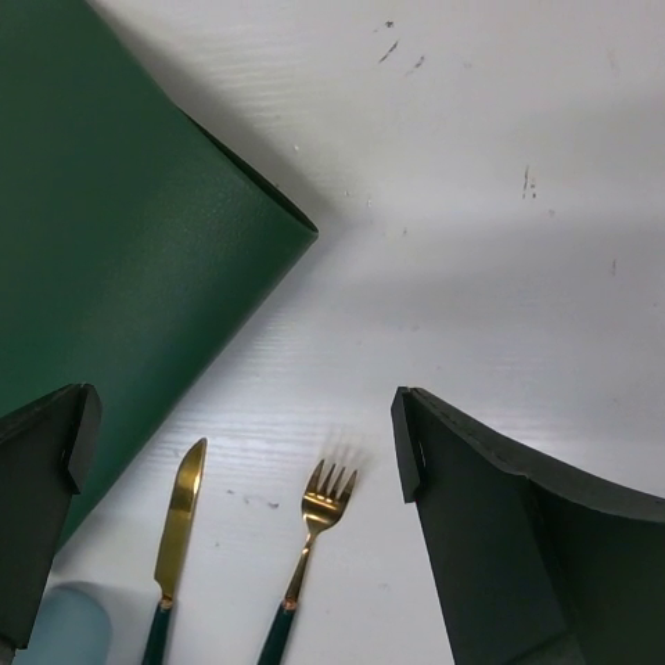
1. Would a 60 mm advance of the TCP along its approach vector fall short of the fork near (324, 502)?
no
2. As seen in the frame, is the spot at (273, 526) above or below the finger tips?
below
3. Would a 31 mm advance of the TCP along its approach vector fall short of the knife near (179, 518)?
yes
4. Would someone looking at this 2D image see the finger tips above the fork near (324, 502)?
yes
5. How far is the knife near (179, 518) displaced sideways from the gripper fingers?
0.046 m to the left
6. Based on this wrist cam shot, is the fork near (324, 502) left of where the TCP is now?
no
